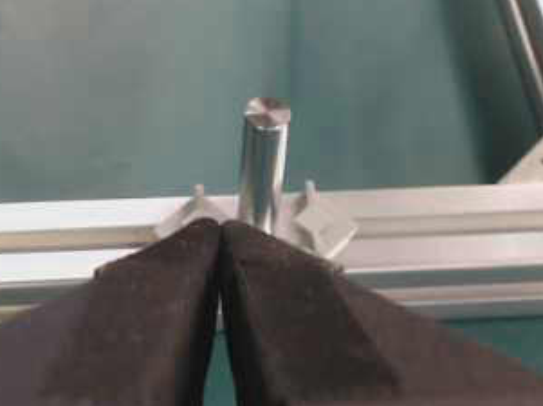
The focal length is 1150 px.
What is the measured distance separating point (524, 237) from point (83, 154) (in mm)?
147

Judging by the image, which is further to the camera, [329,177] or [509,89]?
[509,89]

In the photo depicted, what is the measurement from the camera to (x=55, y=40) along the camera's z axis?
0.420m

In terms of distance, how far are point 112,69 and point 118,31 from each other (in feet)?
0.065

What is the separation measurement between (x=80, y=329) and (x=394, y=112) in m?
0.319

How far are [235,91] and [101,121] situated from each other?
0.049 metres

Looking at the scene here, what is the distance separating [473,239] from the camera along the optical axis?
346mm

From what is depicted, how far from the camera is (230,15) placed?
43.5cm

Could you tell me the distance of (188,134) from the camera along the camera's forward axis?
39.7 cm

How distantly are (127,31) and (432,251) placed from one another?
0.152 metres

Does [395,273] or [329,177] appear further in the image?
[329,177]

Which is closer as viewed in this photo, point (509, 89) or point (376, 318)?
point (376, 318)

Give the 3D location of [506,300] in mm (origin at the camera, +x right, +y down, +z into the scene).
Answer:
(70, 29, 352)

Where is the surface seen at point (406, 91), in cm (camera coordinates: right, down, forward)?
(4.8, -4.0, 41.7)

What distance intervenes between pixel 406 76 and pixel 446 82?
0.047 feet

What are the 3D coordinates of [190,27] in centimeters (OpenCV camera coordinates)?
(-3.0, -6.6, 42.9)

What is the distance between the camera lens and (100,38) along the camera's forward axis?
16.62 inches

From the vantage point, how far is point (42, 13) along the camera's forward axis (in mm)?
427

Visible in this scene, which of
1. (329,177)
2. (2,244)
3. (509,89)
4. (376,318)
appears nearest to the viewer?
(376,318)

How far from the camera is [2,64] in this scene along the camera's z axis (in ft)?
1.346

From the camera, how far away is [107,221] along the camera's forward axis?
0.336 meters

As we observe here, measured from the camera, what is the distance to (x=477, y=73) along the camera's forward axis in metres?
0.426

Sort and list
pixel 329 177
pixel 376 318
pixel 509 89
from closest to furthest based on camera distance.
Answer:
pixel 376 318, pixel 329 177, pixel 509 89
